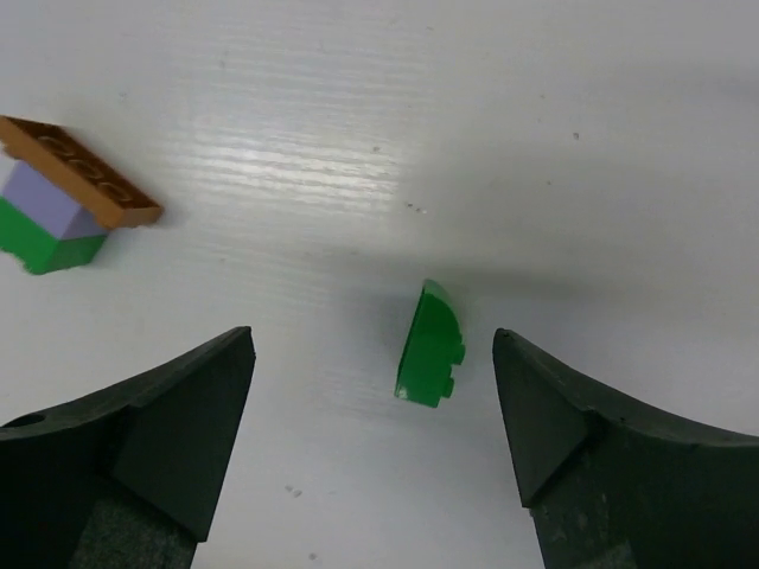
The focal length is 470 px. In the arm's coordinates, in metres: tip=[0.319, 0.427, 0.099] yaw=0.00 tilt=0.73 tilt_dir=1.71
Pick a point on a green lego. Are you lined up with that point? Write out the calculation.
Green lego: pixel (433, 349)
Going straight down, the gripper lands at: (398, 297)
Gap right in the picture ≈ 0.018 m
Gap up in the picture ≈ -0.016 m
Picture right, in the arm's axes = (cos(yaw), sin(yaw)) = (cos(0.00), sin(0.00)) = (1.000, 0.000)
Picture up, in the arm's axes = (-sin(yaw), cos(yaw)) = (0.000, 1.000)
Move = gap right × picture right + gap up × picture up = 0.018 × (1.000, 0.000) + (-0.016) × (0.000, 1.000) = (0.018, -0.016) m
Target = tip + move = (0.319, 0.427) + (0.018, -0.016) = (0.337, 0.411) m
Length of the move = √(0.018² + (-0.016)²) = 0.024 m
Lined up (within 0.02 m)? 0.024 ≥ 0.02, so no
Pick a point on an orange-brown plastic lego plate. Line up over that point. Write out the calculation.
Orange-brown plastic lego plate: pixel (45, 147)
Going straight down, the gripper lands at: (398, 297)
Gap right in the picture ≈ -0.146 m
Gap up in the picture ≈ 0.068 m
Picture right, in the arm's axes = (cos(yaw), sin(yaw)) = (cos(0.00), sin(0.00)) = (1.000, 0.000)
Picture up, in the arm's axes = (-sin(yaw), cos(yaw)) = (0.000, 1.000)
Move = gap right × picture right + gap up × picture up = -0.146 × (1.000, 0.000) + 0.068 × (0.000, 1.000) = (-0.146, 0.068) m
Target = tip + move = (0.319, 0.427) + (-0.146, 0.068) = (0.173, 0.495) m
Length of the move = √((-0.146)² + 0.068²) = 0.161 m
Lined up before the move (within 0.02 m)? 0.161 ≥ 0.02, so no
